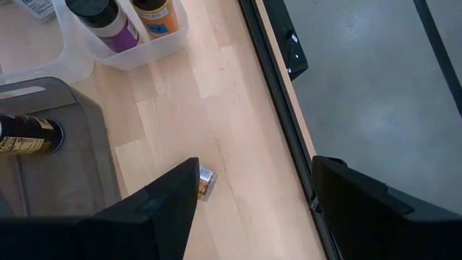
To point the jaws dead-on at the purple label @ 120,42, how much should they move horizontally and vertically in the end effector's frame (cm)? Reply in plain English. You'd move 14.8 cm left and 5.6 cm up.
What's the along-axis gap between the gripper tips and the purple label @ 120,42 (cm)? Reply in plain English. Estimated 21.9 cm.
